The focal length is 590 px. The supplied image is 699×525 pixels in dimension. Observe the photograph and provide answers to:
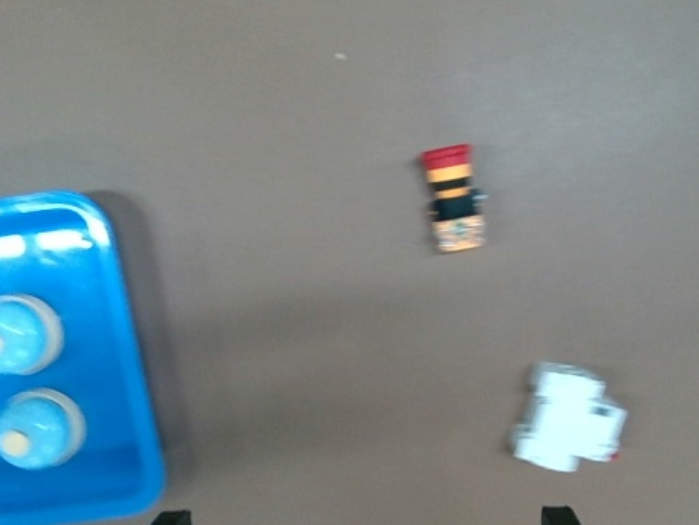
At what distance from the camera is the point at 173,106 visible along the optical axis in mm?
482

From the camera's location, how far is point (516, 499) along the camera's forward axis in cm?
48.0

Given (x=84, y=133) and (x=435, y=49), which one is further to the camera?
(x=84, y=133)

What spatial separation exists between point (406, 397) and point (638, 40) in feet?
1.085

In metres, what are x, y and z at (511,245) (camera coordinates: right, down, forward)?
(0.129, -0.013, 0.462)

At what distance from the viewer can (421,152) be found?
0.463m

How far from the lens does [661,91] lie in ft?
1.439

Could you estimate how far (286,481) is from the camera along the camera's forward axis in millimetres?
501

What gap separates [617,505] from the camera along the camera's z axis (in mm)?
471

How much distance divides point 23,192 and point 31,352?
12.9 cm

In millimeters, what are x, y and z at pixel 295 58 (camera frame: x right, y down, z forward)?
(-40, -155, 468)

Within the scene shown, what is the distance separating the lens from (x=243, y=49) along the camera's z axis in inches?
18.59

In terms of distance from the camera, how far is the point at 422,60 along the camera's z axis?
0.457 m

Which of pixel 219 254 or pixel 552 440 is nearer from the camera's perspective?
pixel 552 440

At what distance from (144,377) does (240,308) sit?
0.337 ft

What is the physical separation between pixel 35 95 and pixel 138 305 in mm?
180

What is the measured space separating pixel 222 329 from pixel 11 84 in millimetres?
250

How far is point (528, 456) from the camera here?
441 mm

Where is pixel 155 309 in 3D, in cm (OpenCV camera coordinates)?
(-15.8, 4.0, 50.0)

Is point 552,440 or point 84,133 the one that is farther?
point 84,133

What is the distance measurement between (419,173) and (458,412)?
197mm
